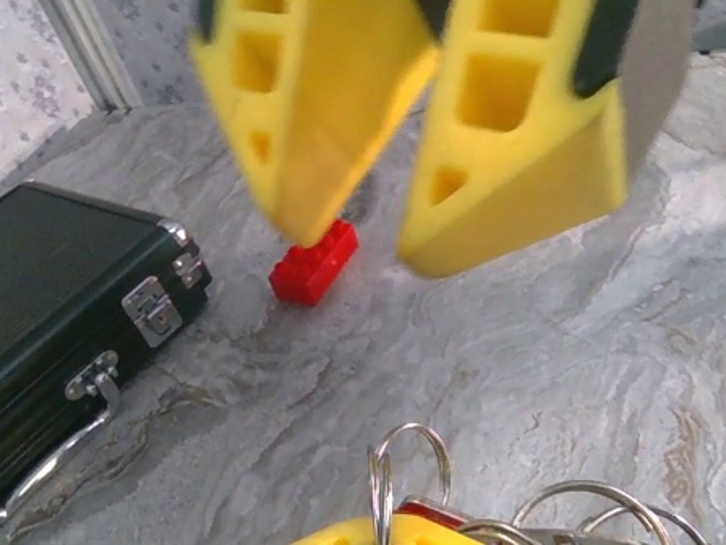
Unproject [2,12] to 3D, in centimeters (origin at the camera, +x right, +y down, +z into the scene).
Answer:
(-39.1, -28.1, 70.6)

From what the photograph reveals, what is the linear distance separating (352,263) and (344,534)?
0.359 meters

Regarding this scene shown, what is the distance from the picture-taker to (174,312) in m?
0.396

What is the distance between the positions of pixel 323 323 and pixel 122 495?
0.151 meters

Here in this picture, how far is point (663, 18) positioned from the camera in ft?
0.297

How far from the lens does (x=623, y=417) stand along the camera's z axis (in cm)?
29.9

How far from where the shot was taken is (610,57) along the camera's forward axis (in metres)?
0.081

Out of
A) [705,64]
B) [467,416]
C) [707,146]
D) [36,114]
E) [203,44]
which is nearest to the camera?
[203,44]

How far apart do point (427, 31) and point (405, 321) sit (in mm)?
257

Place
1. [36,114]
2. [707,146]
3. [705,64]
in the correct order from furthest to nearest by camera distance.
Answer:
[36,114], [705,64], [707,146]

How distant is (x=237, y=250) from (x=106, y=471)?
0.191m

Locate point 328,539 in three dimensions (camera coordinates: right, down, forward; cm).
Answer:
(-0.5, 3.5, 8.0)

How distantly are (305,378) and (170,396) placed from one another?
0.085 meters

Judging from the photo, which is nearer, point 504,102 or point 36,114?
point 504,102

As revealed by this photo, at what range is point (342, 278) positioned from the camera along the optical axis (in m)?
0.428

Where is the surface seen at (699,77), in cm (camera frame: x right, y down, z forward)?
(27.1, -15.7, 51.8)

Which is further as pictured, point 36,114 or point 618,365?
point 36,114

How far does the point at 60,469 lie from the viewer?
0.356 m

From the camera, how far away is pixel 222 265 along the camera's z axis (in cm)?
47.1

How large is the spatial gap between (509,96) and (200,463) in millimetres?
297

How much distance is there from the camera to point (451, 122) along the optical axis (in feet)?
0.303

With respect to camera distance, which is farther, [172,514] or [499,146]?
[172,514]

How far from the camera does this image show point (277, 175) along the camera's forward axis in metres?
0.108
